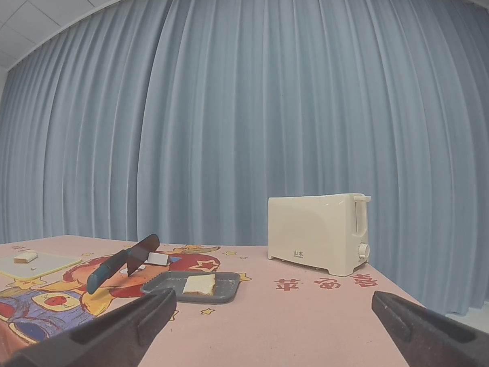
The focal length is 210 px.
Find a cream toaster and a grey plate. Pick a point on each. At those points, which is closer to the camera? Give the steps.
Cream toaster: at (317, 232), depth ≈ 42.2 cm
Grey plate: at (228, 281), depth ≈ 36.4 cm
Depths: 36.4 < 42.2
Closer: grey plate
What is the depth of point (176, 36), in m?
1.295
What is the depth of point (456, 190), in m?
1.125
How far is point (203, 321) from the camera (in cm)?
23.7
